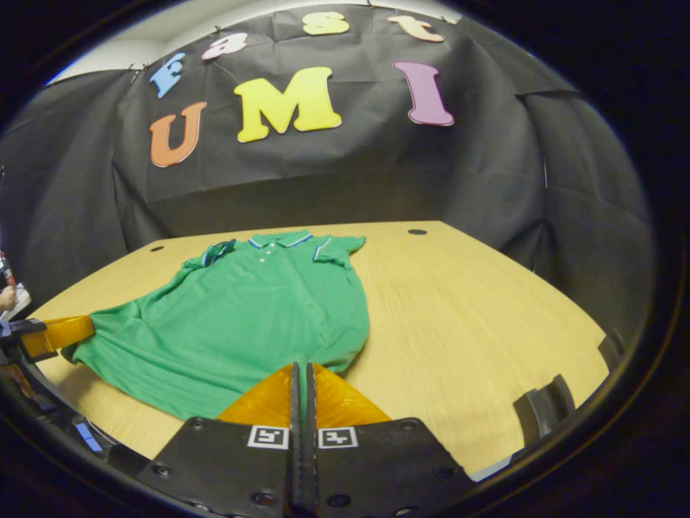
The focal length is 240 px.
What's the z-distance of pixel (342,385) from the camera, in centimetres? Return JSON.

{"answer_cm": 11.0}

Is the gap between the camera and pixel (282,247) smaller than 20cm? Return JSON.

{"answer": false}

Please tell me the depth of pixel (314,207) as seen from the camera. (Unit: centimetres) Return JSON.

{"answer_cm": 72.6}

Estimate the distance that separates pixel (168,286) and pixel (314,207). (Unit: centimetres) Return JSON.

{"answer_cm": 51.8}

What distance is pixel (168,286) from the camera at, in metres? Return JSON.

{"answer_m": 0.334}

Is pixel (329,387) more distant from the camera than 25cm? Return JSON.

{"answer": false}

